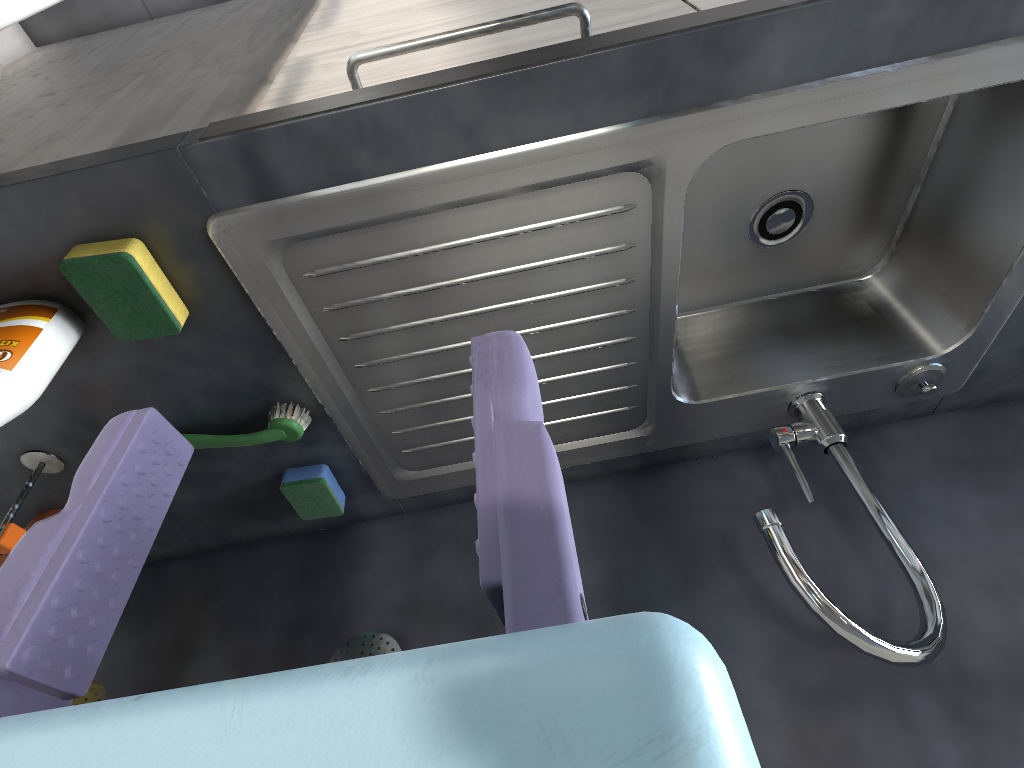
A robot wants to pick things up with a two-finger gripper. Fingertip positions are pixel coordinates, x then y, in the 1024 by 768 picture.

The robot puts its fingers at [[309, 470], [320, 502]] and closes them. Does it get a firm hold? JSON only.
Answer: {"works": false, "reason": "too_narrow"}

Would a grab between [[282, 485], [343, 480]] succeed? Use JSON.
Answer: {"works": true}

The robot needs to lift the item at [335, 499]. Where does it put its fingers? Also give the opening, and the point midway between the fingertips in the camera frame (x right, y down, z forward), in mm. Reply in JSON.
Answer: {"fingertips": [[279, 479], [332, 467]], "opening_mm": 82, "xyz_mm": [-297, 129, 772]}

